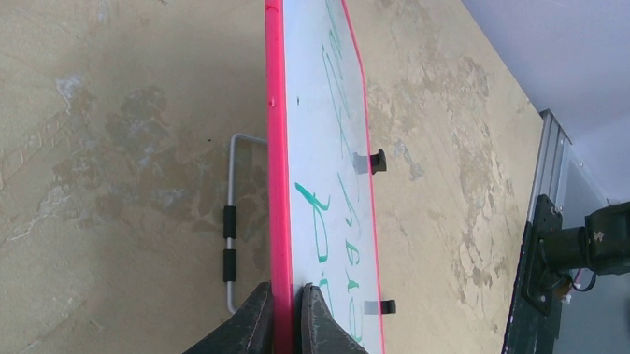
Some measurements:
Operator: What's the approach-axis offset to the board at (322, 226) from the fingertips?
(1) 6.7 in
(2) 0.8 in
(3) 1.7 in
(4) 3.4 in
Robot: 3
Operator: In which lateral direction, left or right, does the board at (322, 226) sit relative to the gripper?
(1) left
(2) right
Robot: 2
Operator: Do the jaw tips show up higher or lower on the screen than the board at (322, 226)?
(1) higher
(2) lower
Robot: 2
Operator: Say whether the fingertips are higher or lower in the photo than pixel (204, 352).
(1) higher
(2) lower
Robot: 1
